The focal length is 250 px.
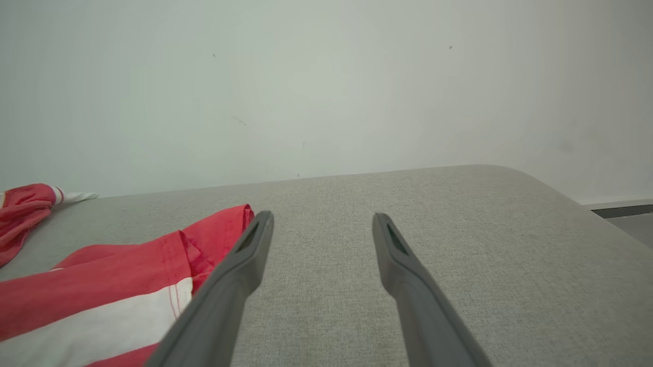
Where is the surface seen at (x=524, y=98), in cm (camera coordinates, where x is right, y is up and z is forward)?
(50.0, 21.3, 61.3)

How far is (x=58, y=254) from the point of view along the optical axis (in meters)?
0.30

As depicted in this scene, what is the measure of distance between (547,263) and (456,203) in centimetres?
11.7

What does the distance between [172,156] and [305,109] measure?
412 mm

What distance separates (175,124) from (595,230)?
846 millimetres

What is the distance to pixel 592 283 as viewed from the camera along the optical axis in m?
0.20

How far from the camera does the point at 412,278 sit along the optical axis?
2.92 inches

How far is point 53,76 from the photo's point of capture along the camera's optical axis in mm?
627

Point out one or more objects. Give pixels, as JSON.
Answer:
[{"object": "red garment", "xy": [21, 208]}]

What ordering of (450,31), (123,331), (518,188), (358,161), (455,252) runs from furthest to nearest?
1. (358,161)
2. (450,31)
3. (518,188)
4. (455,252)
5. (123,331)

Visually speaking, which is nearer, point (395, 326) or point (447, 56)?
point (395, 326)

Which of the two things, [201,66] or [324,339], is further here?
[201,66]

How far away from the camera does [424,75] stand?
1.962 ft

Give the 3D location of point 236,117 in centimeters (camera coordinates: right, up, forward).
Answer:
(-23.1, 17.2, 66.2)

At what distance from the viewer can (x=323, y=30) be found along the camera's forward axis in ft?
1.85

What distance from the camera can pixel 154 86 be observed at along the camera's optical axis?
63.3 centimetres

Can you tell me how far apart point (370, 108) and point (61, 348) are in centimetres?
64.1

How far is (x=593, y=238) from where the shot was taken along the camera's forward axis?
0.25 m
